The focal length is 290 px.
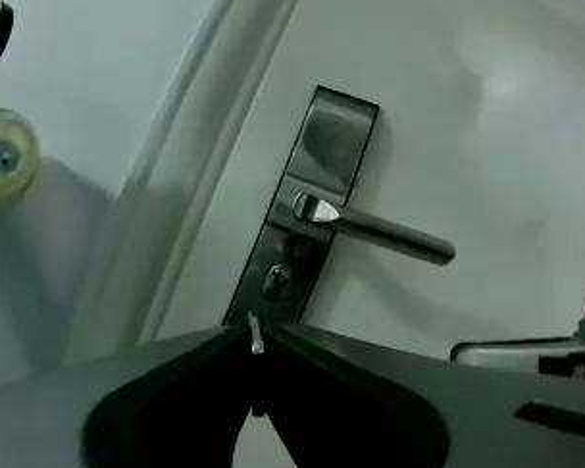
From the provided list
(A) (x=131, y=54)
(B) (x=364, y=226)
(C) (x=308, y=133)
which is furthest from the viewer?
(A) (x=131, y=54)

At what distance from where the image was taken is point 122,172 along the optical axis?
318 mm

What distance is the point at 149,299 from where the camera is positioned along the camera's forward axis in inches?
11.76

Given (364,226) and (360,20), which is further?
(360,20)

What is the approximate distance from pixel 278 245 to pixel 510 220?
9.71 inches

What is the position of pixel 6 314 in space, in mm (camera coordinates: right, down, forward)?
(-442, 152, 333)

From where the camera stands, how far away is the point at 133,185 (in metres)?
0.297

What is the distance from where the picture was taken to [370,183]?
11.25 inches

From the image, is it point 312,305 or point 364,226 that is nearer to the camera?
point 364,226

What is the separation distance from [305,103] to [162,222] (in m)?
0.200

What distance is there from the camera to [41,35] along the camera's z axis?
319 mm

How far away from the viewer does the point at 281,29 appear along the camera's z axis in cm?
28.4

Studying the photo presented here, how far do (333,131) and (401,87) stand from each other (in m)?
0.094

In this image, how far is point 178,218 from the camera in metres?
0.295

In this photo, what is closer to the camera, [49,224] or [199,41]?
[199,41]

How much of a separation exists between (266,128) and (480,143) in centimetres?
22.8

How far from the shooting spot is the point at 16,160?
0.279 meters

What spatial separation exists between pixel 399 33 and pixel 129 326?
0.456m

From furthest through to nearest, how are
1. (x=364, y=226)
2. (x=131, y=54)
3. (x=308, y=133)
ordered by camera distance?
(x=131, y=54)
(x=308, y=133)
(x=364, y=226)

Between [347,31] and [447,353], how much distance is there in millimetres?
361

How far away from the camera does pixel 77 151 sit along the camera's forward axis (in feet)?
1.051

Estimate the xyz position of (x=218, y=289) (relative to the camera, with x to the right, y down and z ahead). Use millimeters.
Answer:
(-73, 57, 287)

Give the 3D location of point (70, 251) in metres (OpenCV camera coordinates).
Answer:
(-0.293, 0.033, 0.323)
